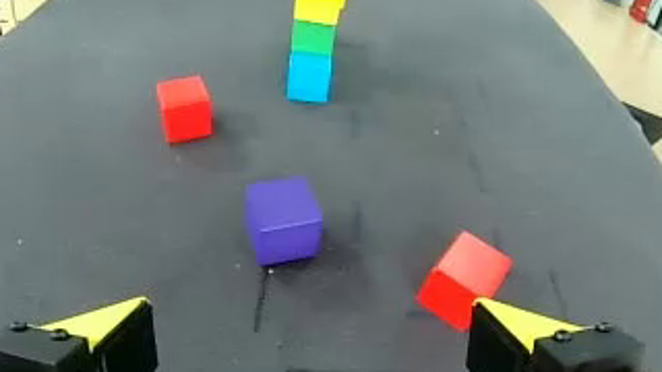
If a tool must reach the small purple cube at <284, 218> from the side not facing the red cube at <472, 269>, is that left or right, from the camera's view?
left
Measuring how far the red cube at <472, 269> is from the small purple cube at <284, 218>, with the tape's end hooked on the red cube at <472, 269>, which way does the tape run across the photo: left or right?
left
